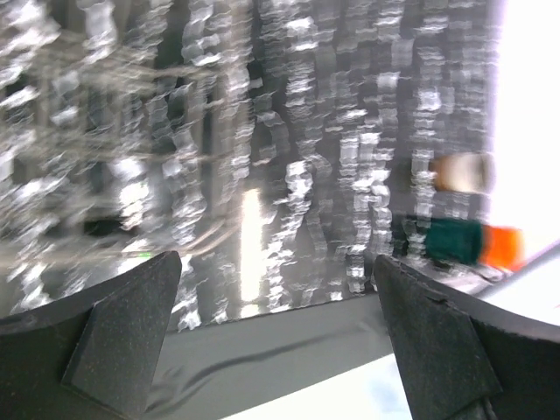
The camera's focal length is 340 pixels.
[INFO] pixel [482, 47] depth estimate: 74 cm
[INFO] pixel [98, 355] to pixel [512, 351] depth separation: 2 cm
[INFO] camera depth of pixel [25, 374]: 6 cm
